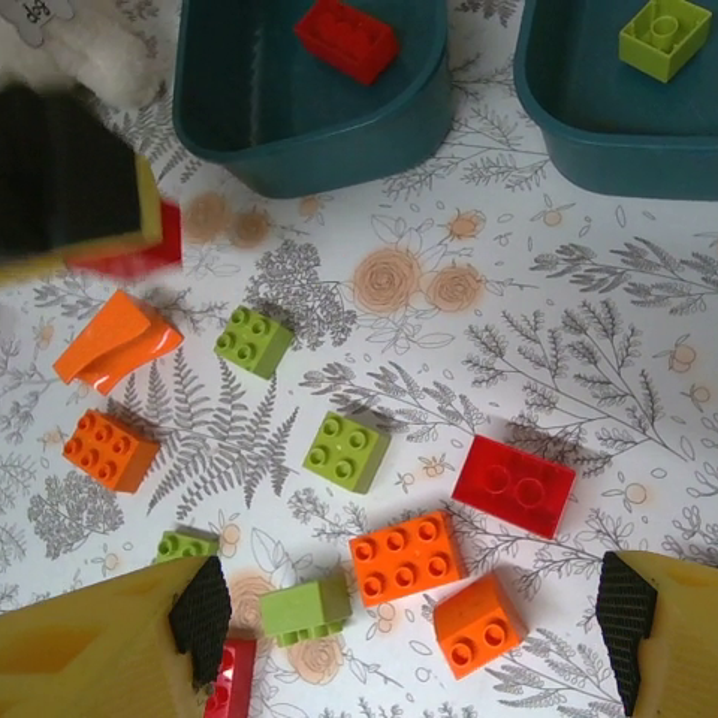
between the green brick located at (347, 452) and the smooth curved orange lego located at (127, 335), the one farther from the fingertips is the smooth curved orange lego.
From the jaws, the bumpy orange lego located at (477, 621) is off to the right as seen in the photo.
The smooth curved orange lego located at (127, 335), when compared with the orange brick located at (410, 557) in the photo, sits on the left.
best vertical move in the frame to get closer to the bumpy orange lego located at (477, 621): down
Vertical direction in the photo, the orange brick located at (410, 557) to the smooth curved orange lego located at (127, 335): up.
